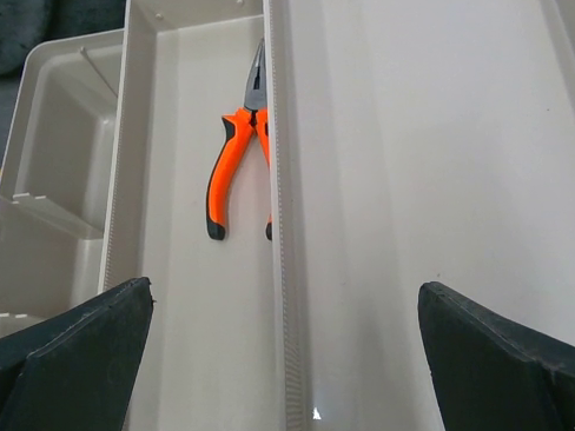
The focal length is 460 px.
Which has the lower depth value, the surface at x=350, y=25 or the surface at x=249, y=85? surface at x=350, y=25
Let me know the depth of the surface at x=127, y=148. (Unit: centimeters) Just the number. 32.6
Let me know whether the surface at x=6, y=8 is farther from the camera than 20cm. yes
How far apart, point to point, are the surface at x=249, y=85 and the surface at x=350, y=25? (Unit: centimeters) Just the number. 9.4
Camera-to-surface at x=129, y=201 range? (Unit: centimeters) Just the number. 31.7
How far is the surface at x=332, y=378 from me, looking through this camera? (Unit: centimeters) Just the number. 20.7
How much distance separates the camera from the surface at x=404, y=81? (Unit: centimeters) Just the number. 26.2
